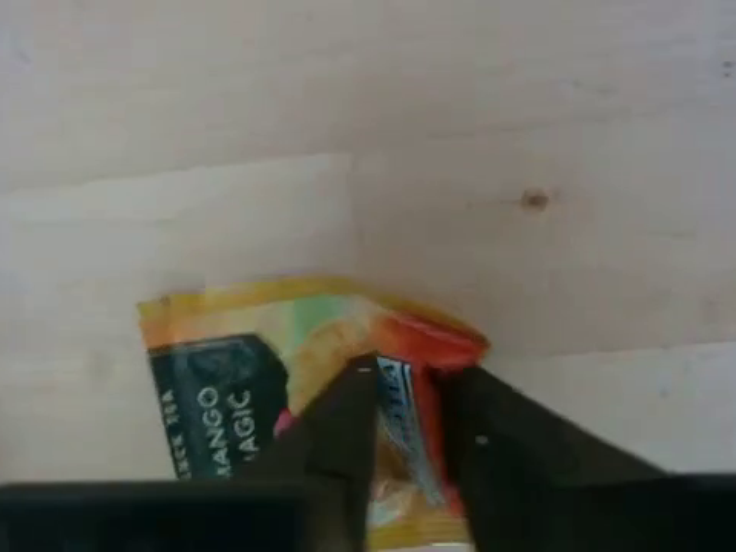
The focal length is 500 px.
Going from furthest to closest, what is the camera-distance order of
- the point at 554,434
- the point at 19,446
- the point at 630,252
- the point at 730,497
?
1. the point at 19,446
2. the point at 630,252
3. the point at 554,434
4. the point at 730,497

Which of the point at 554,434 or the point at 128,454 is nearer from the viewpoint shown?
the point at 554,434

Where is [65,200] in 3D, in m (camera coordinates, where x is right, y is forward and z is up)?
(-0.058, 0.093, 0.015)

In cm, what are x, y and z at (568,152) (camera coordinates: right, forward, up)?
(3.4, 8.5, 2.1)

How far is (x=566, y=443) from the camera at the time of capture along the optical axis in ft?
0.21

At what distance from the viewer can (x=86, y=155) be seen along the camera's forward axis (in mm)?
91

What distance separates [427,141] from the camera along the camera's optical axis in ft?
0.28

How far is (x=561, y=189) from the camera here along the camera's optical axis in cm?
8.6

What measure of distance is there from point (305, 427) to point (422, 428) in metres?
0.03

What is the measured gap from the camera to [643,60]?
0.08 m

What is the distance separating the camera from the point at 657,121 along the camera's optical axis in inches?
3.25

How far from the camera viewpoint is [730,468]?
0.320 feet

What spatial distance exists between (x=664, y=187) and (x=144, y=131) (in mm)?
92

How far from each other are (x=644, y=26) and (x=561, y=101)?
0.64 inches

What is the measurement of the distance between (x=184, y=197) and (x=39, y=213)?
3.0 cm

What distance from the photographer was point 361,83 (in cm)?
8.4

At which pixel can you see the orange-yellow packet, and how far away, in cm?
(308,376), 9.2 cm
